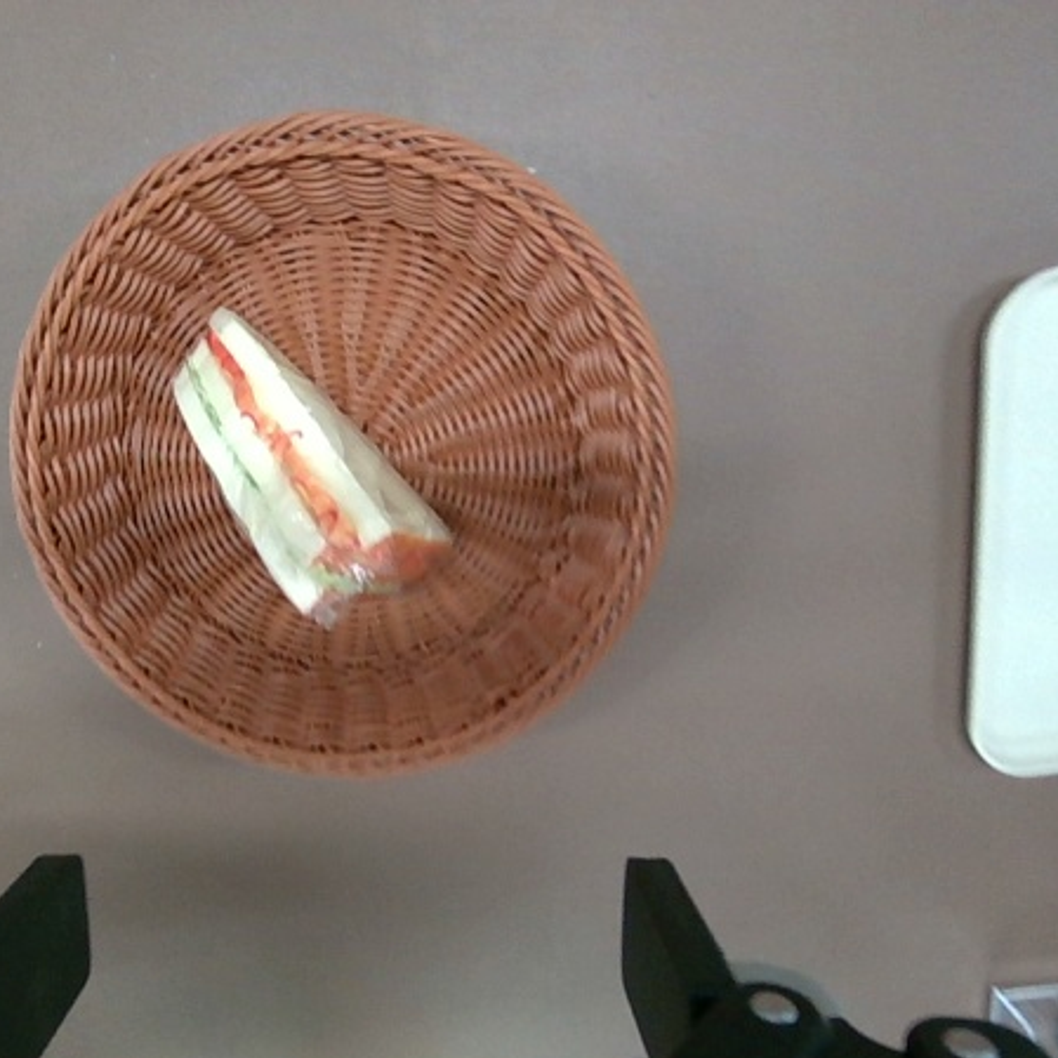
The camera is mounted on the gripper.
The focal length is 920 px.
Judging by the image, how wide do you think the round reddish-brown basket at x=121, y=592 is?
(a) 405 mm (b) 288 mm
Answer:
b
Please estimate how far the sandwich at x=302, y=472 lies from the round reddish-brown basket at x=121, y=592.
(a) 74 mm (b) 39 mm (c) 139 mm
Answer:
c
